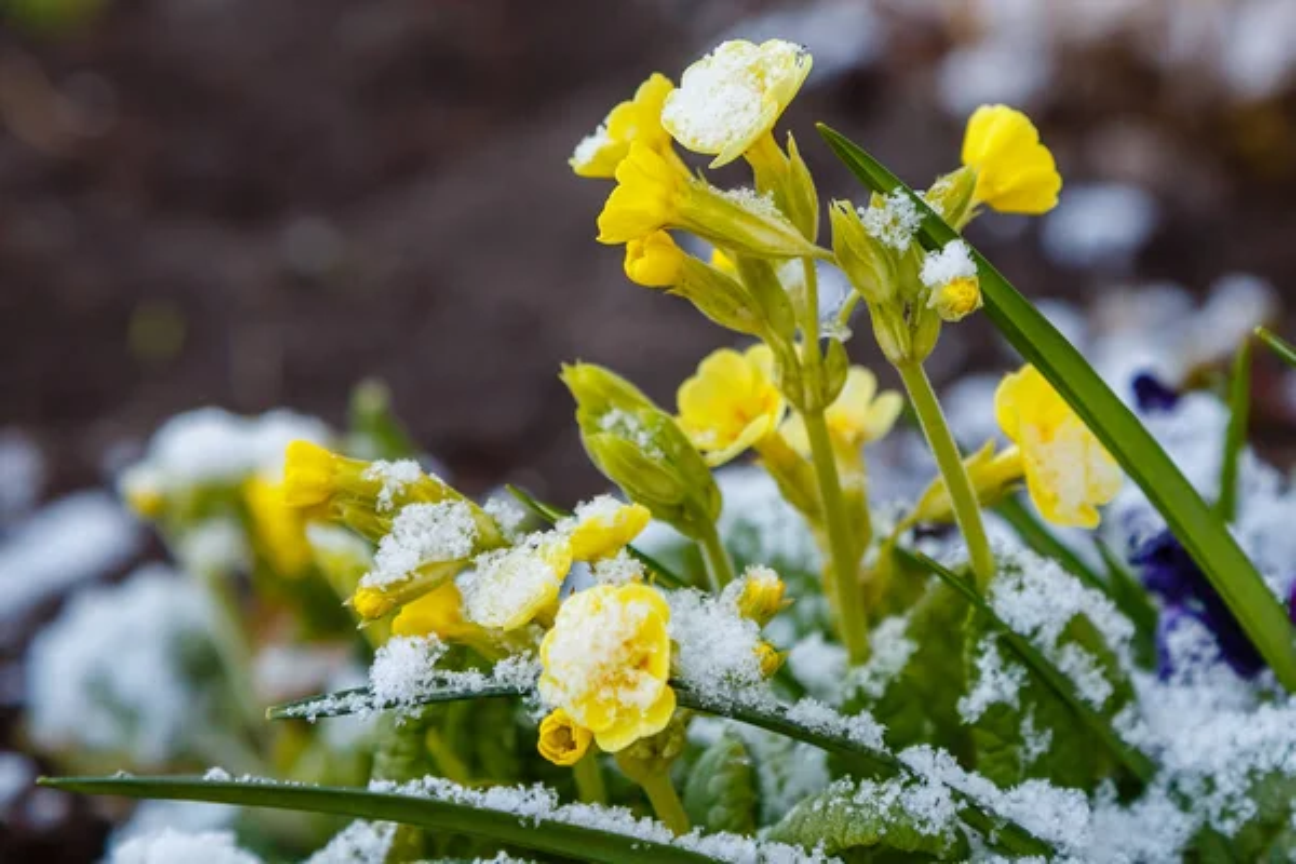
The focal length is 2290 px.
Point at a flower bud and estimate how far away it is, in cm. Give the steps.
Position in the image: (642, 450)
Edge pixels: (567, 366), (709, 528)
Apparent span = √((709 − 567)² + (528 − 366)²) = 215 px
Actual span ≈ 2.6 cm
Distance = focal length × actual span / apparent span = 2290 × 2.6 / 215 = 27.7 cm
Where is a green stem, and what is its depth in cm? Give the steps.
Position in the image: (839, 543)
Edge pixels: (815, 411), (860, 664)
Apparent span = √((860 − 815)² + (664 − 411)²) = 257 px
Actual span ≈ 3.2 cm
Distance = focal length × actual span / apparent span = 2290 × 3.2 / 257 = 28.5 cm
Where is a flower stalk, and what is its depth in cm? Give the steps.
Position in the image: (951, 469)
Edge pixels: (910, 363), (988, 586)
Apparent span = √((988 − 910)² + (586 − 363)²) = 236 px
Actual span ≈ 2.8 cm
Distance = focal length × actual span / apparent span = 2290 × 2.8 / 236 = 27.2 cm
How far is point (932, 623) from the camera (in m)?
0.295
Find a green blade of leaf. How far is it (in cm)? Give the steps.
Position in the image: (713, 707)
Edge pixels: (273, 707), (1044, 843)
Apparent span = √((1044 − 273)² + (843 − 707)²) = 783 px
Actual span ≈ 8.9 cm
Distance = focal length × actual span / apparent span = 2290 × 8.9 / 783 = 26.0 cm
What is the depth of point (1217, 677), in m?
0.315
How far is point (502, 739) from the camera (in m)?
0.300
